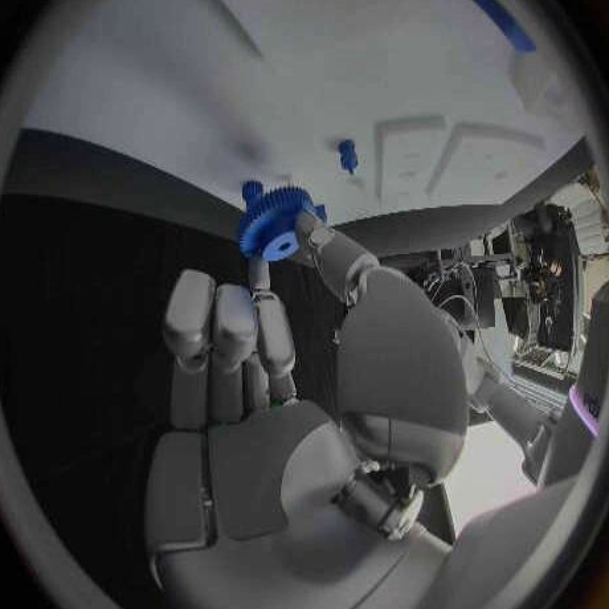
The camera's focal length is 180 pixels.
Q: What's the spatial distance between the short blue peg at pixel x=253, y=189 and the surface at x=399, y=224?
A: A straight line from the short blue peg at pixel x=253, y=189 to the surface at x=399, y=224 would be 0.292 metres long.
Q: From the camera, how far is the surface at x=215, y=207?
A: The scene depth at the surface at x=215, y=207 is 0.195 metres.
